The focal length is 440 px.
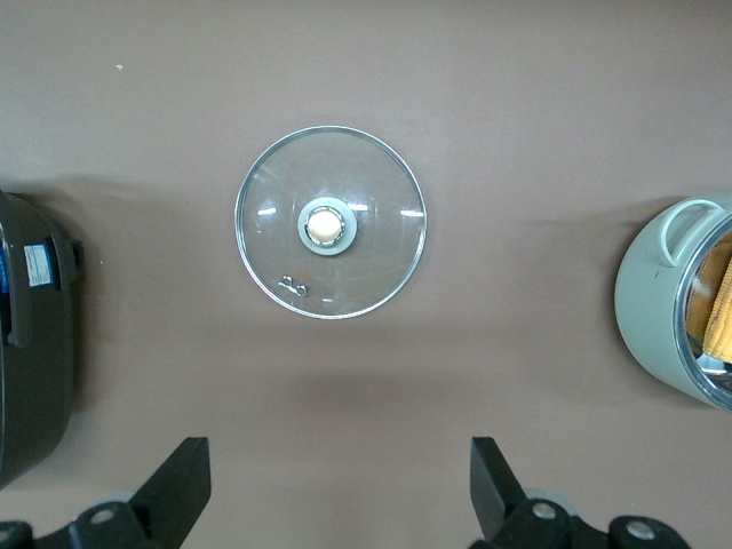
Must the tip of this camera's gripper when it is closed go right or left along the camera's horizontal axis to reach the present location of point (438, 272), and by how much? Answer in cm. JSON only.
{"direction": "right", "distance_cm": 9.8}

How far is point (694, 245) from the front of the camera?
433 millimetres

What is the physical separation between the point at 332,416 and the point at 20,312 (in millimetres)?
366

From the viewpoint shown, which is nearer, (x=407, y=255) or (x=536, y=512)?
(x=536, y=512)

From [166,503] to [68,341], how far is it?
1.700 feet

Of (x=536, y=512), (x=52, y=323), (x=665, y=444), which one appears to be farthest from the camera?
(x=665, y=444)

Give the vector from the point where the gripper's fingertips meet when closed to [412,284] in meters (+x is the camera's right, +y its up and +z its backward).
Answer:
(0.065, 0.056, -0.402)

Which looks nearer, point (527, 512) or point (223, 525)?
point (527, 512)

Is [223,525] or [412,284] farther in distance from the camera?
[223,525]

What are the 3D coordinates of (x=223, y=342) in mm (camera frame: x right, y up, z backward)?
(-191, -82, -579)

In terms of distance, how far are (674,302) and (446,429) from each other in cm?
30.6

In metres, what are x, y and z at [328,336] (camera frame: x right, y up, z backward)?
(-0.053, -0.074, -0.576)

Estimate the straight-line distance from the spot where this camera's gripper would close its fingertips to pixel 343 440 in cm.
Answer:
45.4

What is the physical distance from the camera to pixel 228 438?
1.948 ft

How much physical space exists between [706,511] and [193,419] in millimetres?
699

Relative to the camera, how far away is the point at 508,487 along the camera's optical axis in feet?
0.38

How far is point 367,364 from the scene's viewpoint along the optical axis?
57.9 cm

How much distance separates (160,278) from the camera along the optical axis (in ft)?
1.87

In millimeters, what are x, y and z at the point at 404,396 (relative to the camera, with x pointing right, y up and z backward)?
(46, -153, -582)

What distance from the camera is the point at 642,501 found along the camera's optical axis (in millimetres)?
592

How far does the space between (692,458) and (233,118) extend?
2.432 ft

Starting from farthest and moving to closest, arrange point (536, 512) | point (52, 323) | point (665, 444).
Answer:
point (665, 444) → point (52, 323) → point (536, 512)

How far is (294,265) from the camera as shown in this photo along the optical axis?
0.57m

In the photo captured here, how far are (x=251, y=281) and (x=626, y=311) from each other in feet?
1.51

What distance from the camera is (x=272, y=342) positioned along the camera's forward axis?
0.58 metres

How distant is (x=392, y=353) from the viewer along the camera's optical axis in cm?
57.6

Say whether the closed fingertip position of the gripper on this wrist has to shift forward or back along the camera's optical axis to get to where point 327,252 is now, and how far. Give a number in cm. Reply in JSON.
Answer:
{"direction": "forward", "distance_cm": 35.8}
